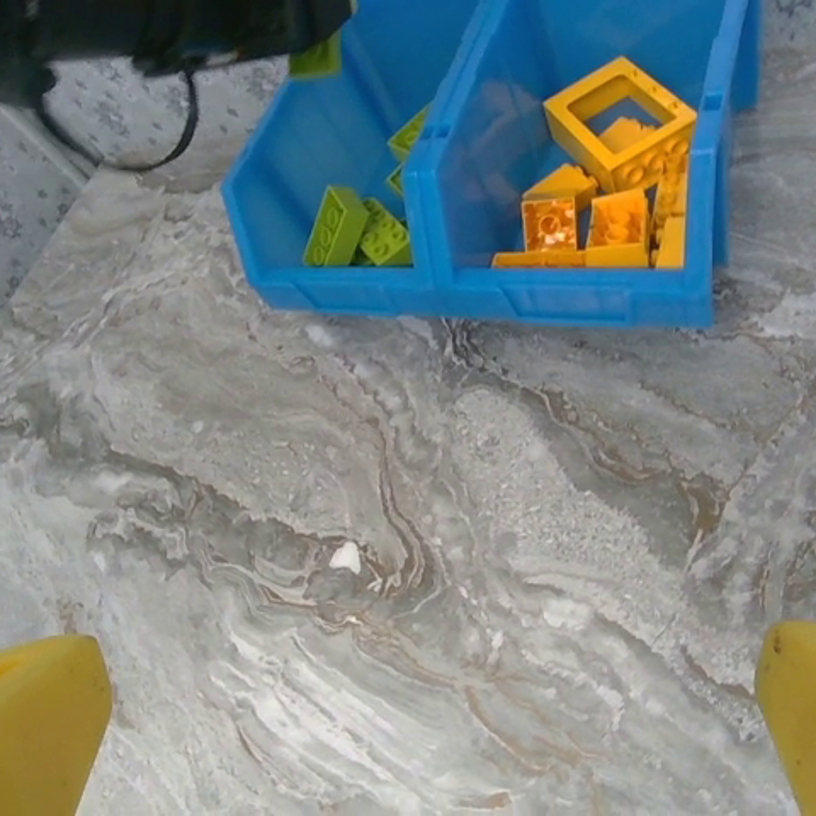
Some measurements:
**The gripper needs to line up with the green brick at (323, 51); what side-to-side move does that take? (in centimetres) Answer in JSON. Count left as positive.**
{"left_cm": 5.4}

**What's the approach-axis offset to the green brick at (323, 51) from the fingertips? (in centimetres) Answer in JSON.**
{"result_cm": 32.8}

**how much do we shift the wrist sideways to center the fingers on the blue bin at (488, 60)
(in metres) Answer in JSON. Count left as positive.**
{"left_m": -0.039}

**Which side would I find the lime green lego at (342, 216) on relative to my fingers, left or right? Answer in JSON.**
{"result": "left"}

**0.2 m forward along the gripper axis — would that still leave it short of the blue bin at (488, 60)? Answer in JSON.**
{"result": true}

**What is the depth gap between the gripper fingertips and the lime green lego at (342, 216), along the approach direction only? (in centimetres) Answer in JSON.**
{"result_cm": 39.5}

